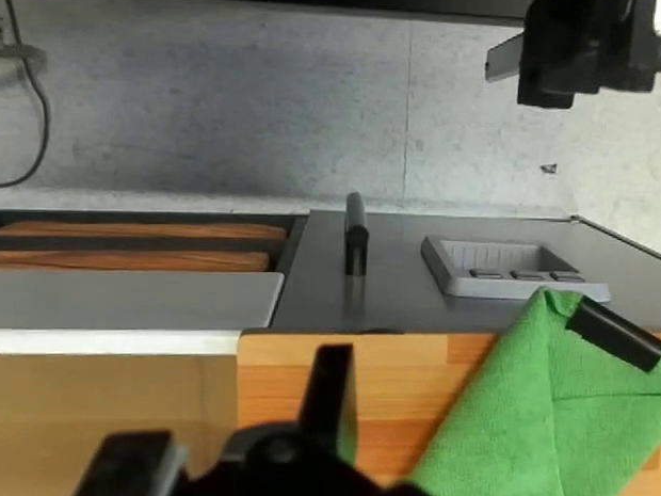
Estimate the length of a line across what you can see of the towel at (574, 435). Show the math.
Real size ≈ 9.2 cm
Edge pixels: (478, 369), (632, 475)
Apparent size = √((632 − 478)² + (475 − 369)²) = 187 px
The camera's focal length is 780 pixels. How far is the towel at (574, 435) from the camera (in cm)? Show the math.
Distance = focal length × real size ÷ apparent size = 780 × 9.2 ÷ 187 = 38.4 cm
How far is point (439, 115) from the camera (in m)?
0.943
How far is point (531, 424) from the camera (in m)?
0.383
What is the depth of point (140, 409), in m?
0.482
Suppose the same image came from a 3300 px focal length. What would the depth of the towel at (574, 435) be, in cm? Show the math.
Distance = focal length × real size ÷ apparent size = 3300 × 9.2 ÷ 187 = 162.4 cm
